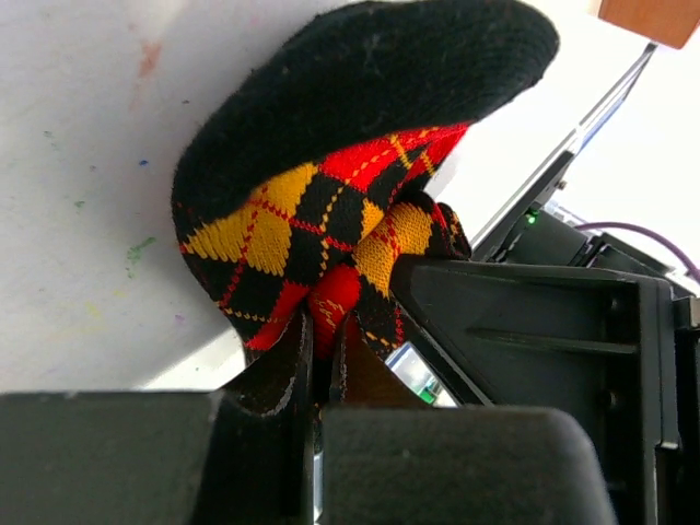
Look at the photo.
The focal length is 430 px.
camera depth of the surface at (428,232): 153 millimetres.
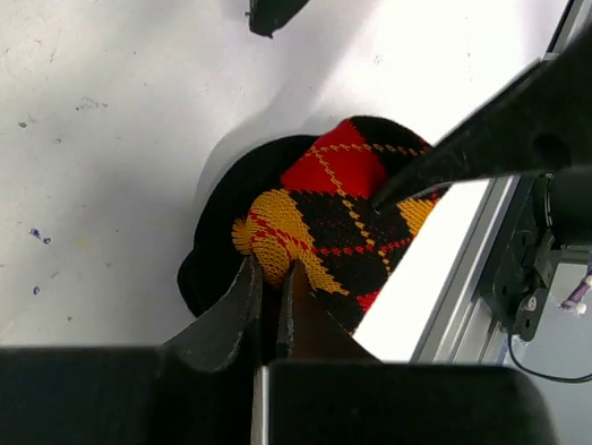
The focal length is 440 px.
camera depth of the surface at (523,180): 302 millimetres.
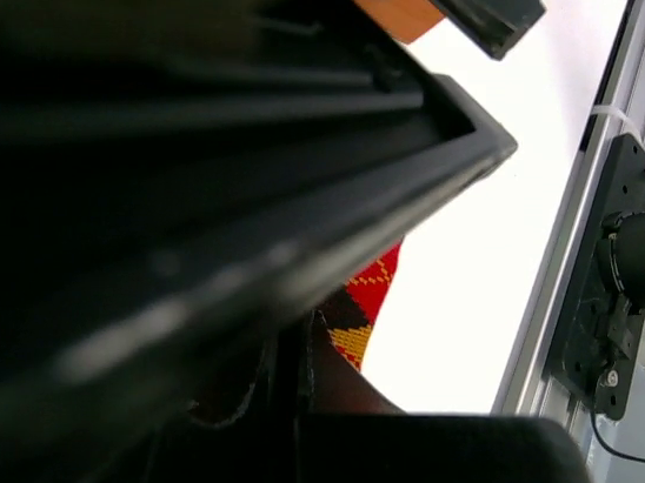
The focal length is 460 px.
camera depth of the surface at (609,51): 369 millimetres.
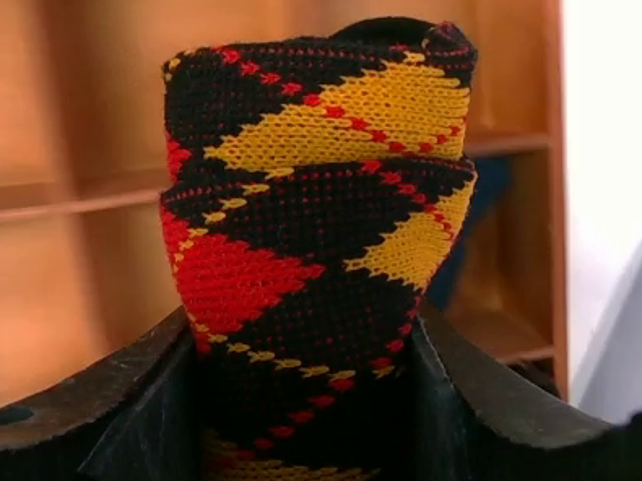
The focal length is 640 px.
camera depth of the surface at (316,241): 99 millimetres.
